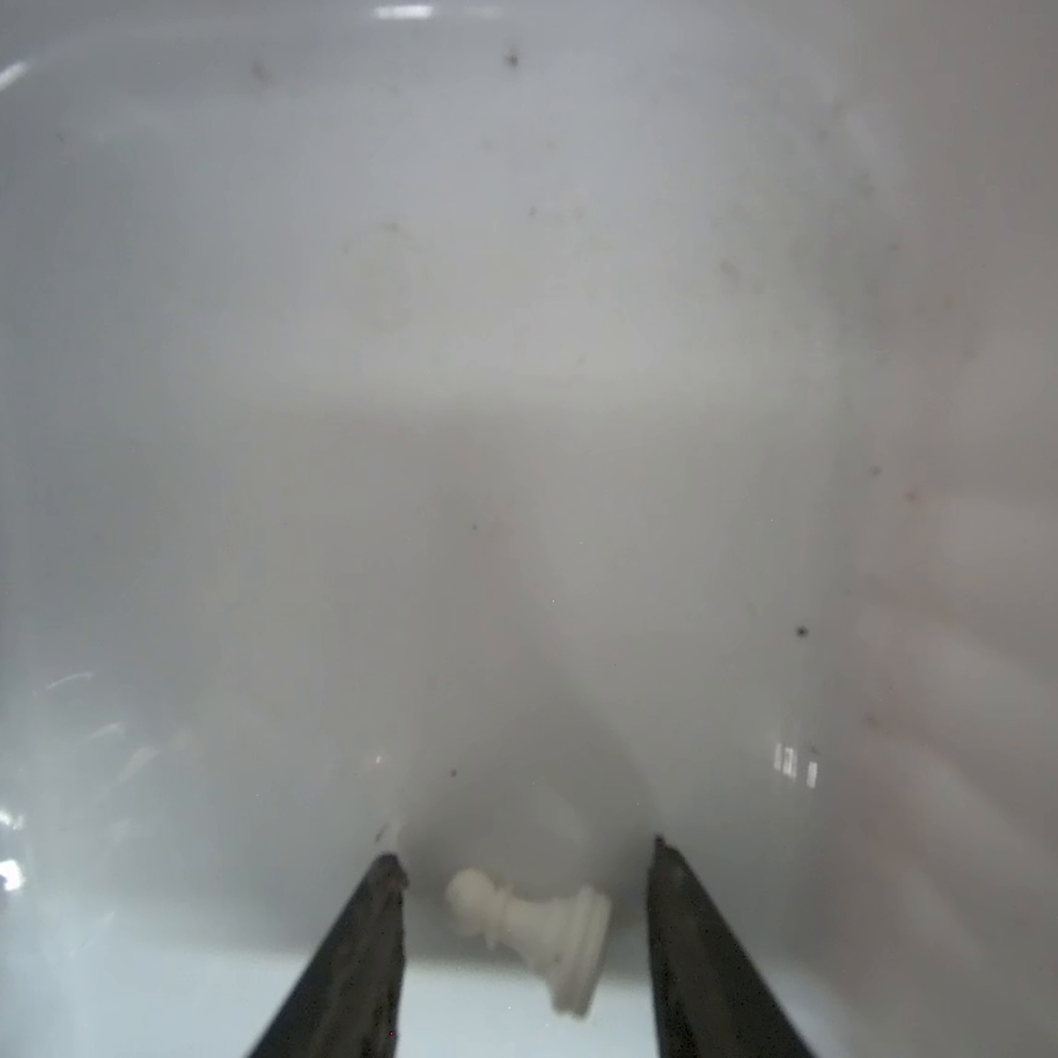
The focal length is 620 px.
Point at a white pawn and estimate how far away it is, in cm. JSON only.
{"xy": [528, 925], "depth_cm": 9.8}
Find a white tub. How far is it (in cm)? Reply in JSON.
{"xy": [235, 337], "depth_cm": 8.7}
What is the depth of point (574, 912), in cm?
9.8
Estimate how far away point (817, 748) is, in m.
0.092
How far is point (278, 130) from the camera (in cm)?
8.1
